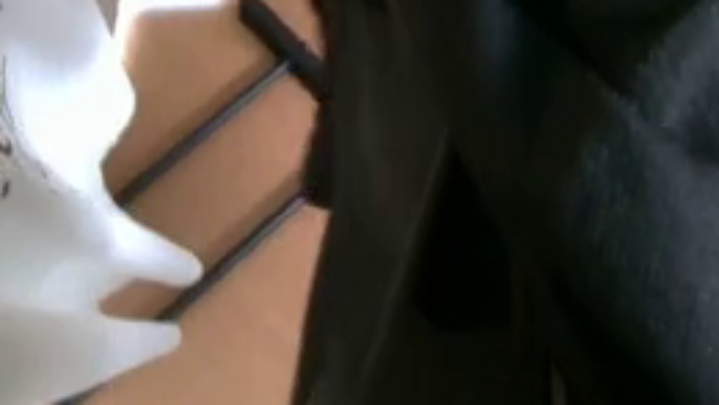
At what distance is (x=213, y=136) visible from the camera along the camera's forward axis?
129.7 cm

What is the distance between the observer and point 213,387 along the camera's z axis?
3.926 feet

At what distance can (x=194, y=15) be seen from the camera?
1352 mm

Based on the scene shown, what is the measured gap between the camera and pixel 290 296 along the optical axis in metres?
1.221

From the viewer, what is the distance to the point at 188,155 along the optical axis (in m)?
1.288

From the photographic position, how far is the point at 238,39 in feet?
4.404

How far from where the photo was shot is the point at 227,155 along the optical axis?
1287mm

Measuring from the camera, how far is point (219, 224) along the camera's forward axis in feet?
4.127

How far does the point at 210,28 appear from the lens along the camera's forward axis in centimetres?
134.7
